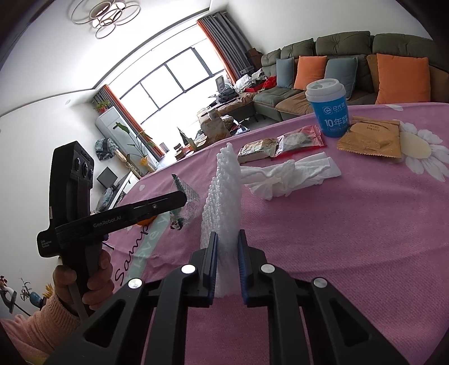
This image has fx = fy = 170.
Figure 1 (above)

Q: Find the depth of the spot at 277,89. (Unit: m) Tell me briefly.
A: Maybe 1.66 m.
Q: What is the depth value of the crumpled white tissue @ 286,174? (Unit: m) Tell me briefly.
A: 0.15 m from the camera.
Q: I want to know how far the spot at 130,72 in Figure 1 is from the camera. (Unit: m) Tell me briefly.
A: Somewhere near 2.70 m.
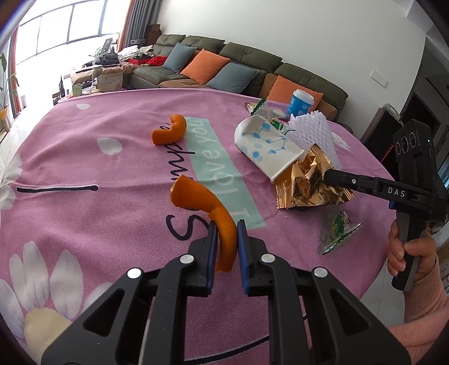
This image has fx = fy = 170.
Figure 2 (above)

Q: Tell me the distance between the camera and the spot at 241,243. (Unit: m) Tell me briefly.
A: Around 0.09 m.
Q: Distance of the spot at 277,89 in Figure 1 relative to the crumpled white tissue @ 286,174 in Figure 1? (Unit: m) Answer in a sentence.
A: I'd say 2.00 m.
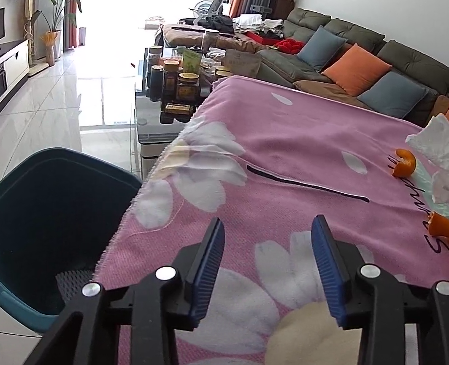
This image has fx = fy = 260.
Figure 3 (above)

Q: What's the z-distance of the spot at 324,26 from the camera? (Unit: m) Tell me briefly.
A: Close to 1.99 m.
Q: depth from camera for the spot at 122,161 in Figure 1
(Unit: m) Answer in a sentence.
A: It's 2.81 m away.
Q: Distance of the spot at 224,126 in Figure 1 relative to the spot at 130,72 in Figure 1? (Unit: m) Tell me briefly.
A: Estimated: 3.58 m.
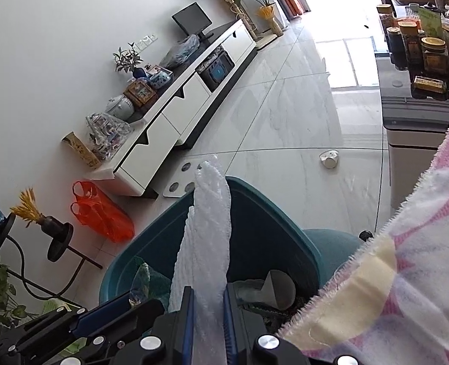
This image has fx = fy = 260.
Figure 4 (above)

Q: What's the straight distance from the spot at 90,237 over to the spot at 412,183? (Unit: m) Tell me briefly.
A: About 1.63 m, straight-line.
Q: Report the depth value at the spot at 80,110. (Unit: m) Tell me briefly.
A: Approximately 1.40 m.
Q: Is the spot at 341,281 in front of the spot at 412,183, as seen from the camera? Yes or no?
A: Yes
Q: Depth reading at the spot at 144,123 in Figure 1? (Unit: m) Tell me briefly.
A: Roughly 4.04 m.
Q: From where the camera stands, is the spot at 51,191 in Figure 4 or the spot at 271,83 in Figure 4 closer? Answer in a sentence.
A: The spot at 51,191 in Figure 4 is in front.
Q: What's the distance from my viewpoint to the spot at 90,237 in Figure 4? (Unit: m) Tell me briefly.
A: About 1.43 m.
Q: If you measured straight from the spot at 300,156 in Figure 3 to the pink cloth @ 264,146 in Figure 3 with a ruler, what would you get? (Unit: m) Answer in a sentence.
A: I get 0.04 m.
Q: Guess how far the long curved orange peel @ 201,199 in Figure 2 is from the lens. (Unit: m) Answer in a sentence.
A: The camera is 0.12 m from the long curved orange peel @ 201,199 in Figure 2.
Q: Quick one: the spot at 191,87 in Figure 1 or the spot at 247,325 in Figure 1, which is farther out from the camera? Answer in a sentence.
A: I'd go with the spot at 191,87 in Figure 1.
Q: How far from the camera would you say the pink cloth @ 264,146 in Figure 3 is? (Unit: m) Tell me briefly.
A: About 0.23 m.
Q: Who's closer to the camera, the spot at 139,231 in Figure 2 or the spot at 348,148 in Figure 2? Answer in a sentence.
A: The spot at 139,231 in Figure 2 is nearer the lens.
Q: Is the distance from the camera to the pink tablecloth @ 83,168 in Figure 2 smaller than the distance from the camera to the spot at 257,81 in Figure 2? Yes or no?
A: Yes
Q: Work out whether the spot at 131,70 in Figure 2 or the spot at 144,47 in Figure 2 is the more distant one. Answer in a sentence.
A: The spot at 144,47 in Figure 2 is deeper.
